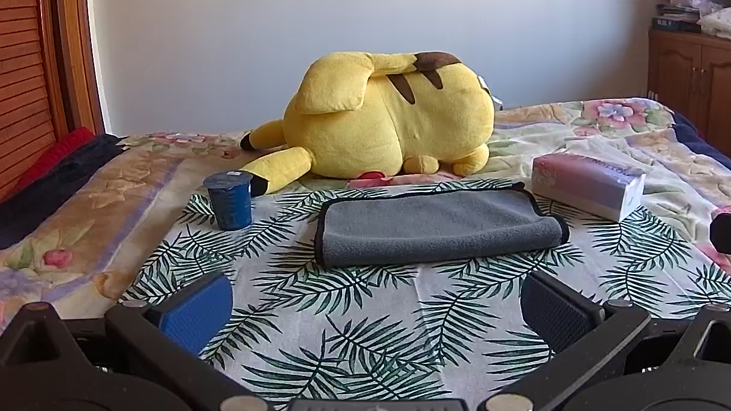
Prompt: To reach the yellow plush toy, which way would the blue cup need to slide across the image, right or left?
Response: right

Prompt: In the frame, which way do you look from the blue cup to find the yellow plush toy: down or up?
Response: up

